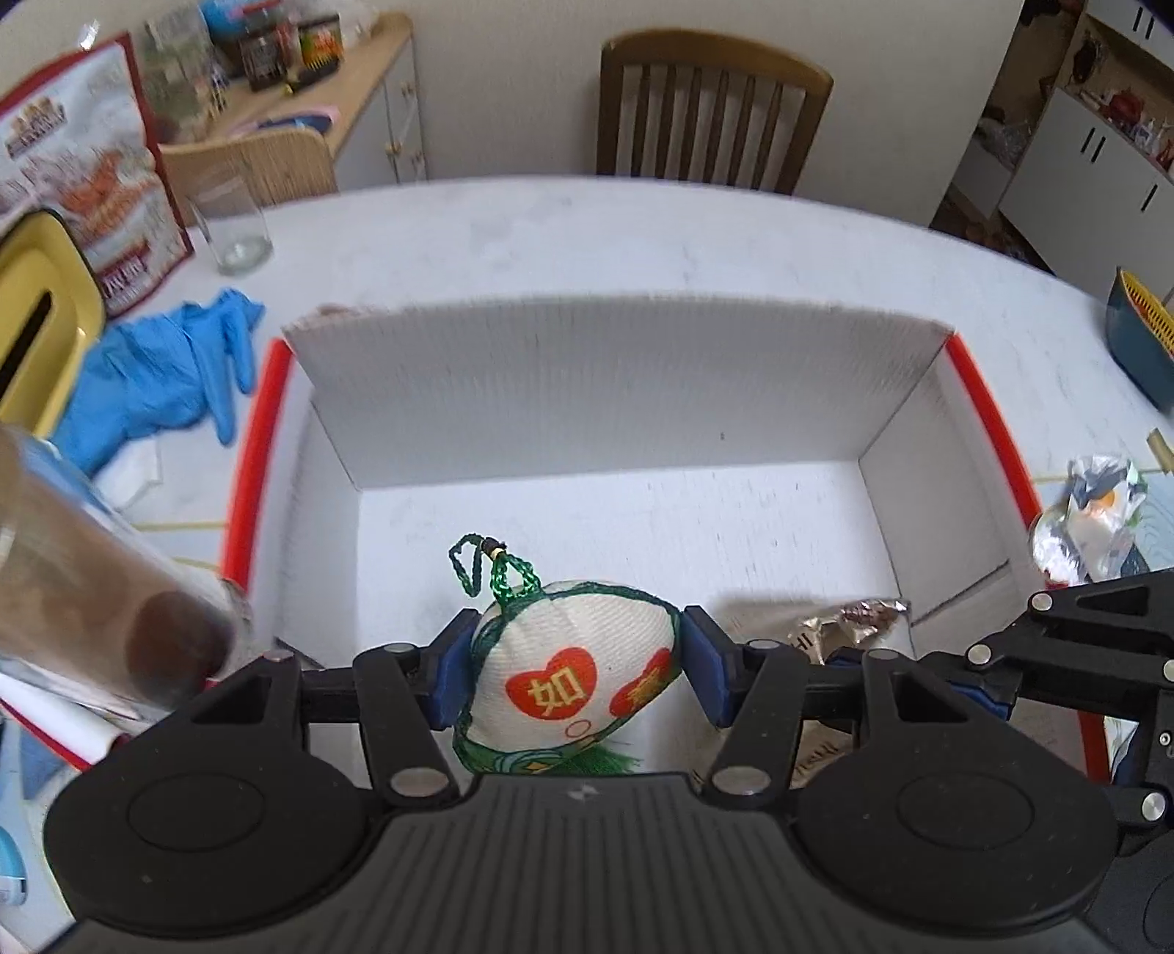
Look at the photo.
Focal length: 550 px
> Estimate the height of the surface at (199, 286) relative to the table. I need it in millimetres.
About 0 millimeters.
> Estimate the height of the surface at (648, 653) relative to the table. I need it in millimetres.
About 104 millimeters.
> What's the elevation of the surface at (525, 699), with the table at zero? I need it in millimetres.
About 105 millimeters.
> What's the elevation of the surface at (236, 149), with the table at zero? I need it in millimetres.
About 66 millimeters.
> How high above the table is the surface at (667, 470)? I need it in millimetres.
About 0 millimeters.
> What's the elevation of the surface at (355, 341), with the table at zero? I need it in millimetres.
About 100 millimeters.
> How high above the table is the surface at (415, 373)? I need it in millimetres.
About 80 millimeters.
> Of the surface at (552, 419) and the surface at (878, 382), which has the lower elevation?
The surface at (552, 419).
